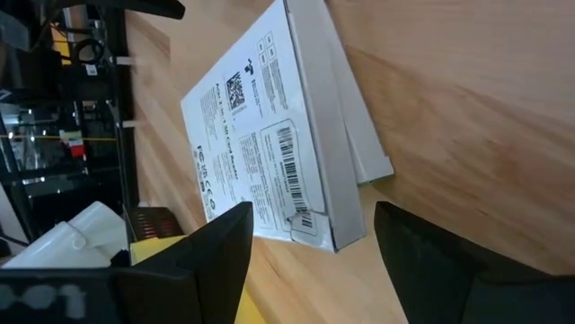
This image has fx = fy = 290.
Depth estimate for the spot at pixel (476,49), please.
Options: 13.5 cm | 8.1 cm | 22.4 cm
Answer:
8.1 cm
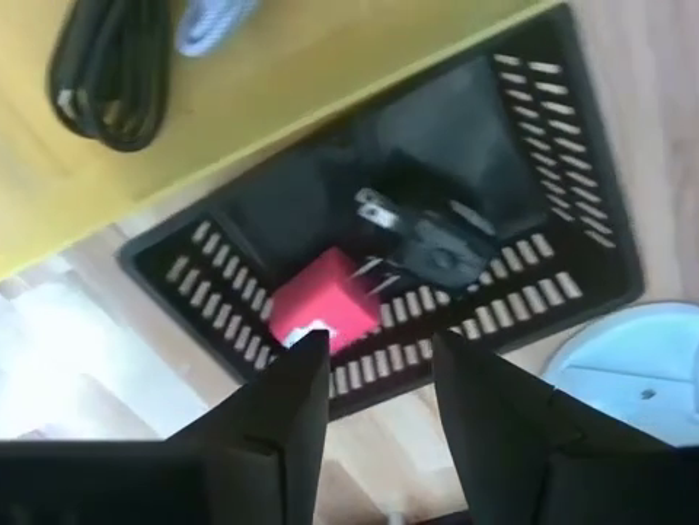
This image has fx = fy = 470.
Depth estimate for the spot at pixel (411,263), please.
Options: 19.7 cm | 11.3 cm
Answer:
19.7 cm
